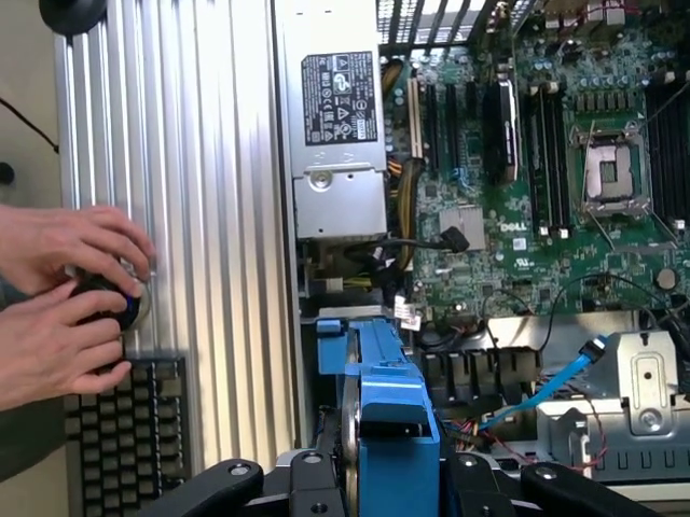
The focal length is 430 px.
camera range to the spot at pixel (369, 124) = 11.7 in
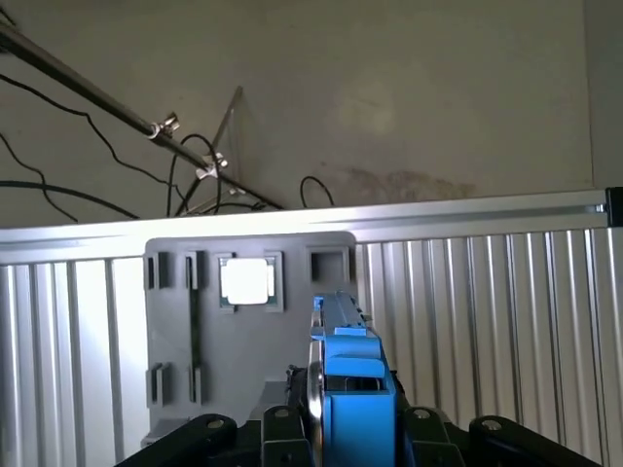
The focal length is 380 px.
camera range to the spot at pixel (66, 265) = 15.2 in
